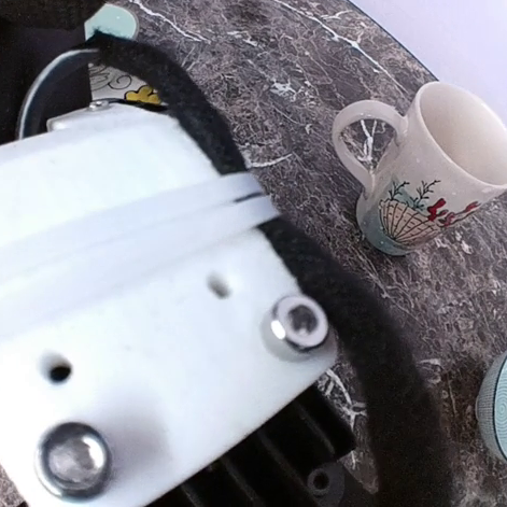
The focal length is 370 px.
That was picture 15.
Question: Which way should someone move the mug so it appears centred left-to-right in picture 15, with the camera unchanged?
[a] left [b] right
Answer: a

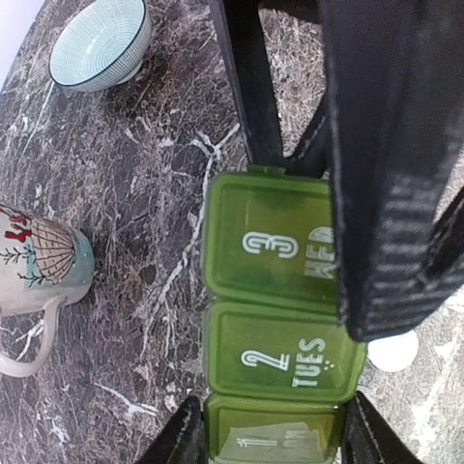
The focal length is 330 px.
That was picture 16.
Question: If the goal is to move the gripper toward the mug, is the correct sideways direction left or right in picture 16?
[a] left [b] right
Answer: a

